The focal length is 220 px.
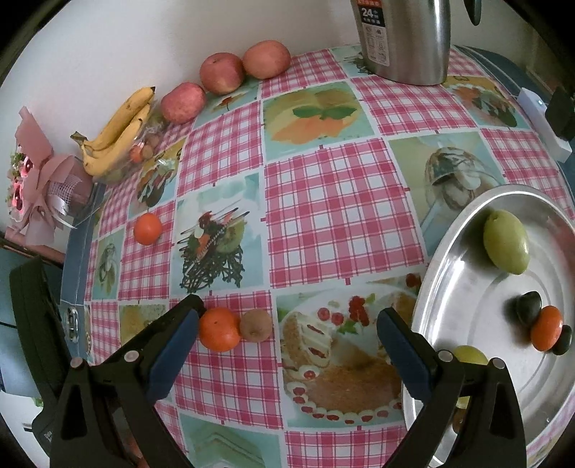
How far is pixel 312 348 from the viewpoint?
0.486ft

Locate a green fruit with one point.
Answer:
(506, 242)

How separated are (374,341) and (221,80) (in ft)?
1.230

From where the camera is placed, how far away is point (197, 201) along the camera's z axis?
0.227 metres

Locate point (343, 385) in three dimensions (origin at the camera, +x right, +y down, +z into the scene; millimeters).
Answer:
(41, 98, 133)

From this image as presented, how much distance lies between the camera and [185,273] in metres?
0.207

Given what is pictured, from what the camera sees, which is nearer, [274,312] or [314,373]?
[314,373]

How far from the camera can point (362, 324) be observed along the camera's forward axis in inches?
5.56

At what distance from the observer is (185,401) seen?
0.166m

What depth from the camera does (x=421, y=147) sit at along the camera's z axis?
0.518ft

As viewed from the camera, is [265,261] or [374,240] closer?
[374,240]

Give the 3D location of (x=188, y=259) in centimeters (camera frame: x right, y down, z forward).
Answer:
(-10.0, 1.2, 21.0)

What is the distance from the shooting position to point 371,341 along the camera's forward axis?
0.446ft

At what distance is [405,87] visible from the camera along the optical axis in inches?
7.16

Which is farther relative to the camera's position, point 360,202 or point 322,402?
point 360,202

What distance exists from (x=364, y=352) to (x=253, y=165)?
7.71 inches

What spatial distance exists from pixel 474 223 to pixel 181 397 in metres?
0.296

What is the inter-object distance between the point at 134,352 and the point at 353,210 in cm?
16.6
